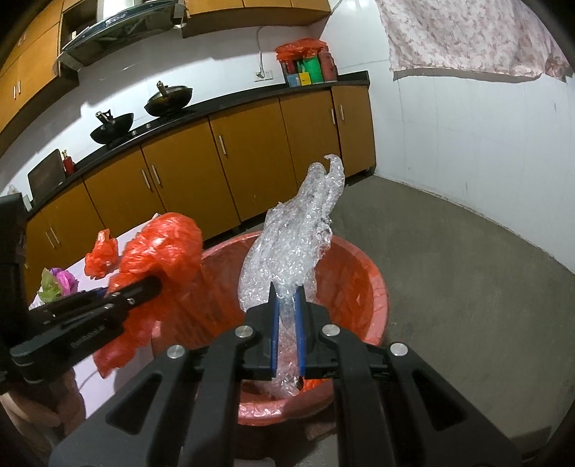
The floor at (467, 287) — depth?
Roughly 0.643 meters.
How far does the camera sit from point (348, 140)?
Roughly 1.402 meters.
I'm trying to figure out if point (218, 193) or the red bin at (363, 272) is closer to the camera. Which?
The red bin at (363, 272).
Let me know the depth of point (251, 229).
Depth: 1.343 meters.
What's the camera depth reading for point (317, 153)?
It's 1.349 meters away.
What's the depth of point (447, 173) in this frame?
Depth: 1.077 meters.
